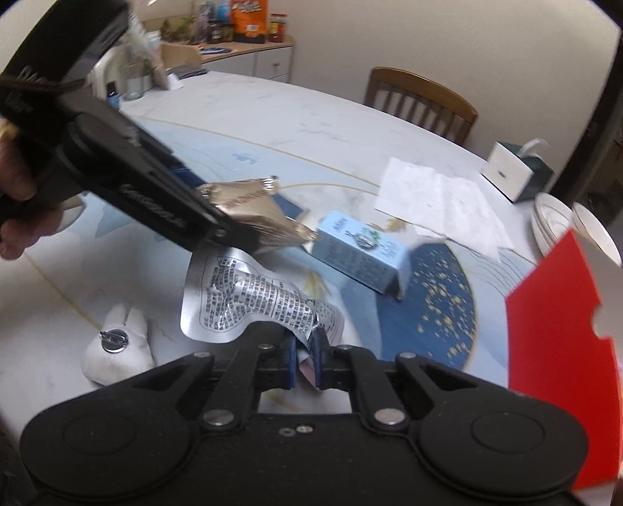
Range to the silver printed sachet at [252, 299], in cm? 14 centimeters.
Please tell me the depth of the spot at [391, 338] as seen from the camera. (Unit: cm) 21 centimeters.
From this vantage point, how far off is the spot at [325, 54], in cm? 99 centimeters.
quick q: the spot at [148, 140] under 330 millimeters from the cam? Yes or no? Yes.
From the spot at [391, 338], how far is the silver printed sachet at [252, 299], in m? 0.12 meters.
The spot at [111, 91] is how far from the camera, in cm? 38 centimeters.
